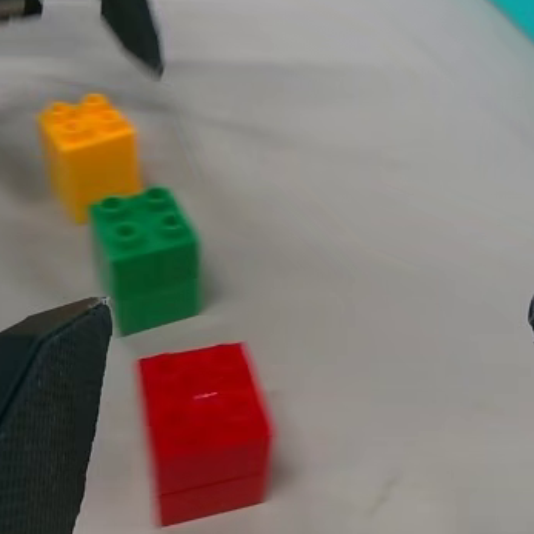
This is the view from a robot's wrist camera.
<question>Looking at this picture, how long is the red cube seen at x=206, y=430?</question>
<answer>About 1.8 inches.</answer>
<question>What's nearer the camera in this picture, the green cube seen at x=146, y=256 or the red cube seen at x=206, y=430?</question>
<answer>The red cube.</answer>
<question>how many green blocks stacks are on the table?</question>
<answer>there is one green stack.</answer>
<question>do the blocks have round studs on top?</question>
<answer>yes, they do</answer>
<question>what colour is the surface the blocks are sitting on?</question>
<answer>light grey</answer>
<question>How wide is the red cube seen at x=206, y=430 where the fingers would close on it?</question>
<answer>About 1.2 inches.</answer>
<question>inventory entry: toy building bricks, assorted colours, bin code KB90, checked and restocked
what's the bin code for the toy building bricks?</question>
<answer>KB90</answer>
